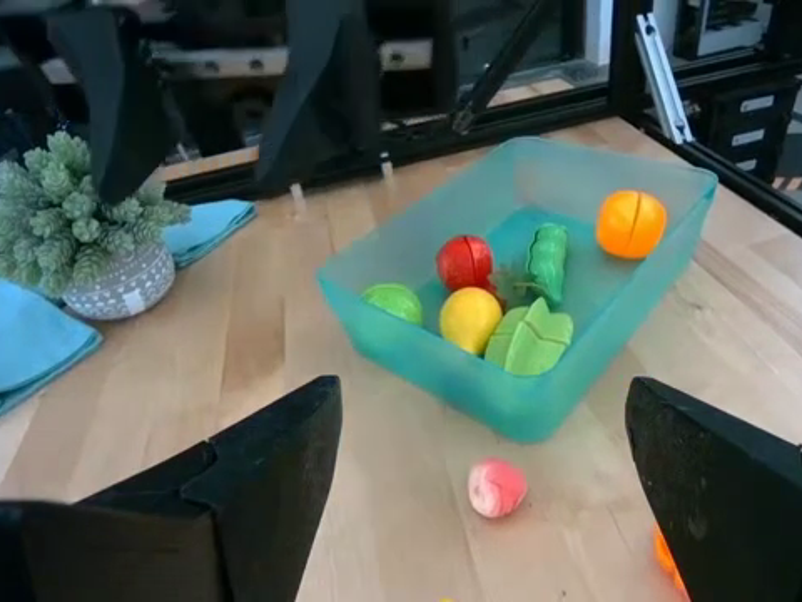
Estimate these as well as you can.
depth reading for the lemon at (472, 311): 36.2 cm
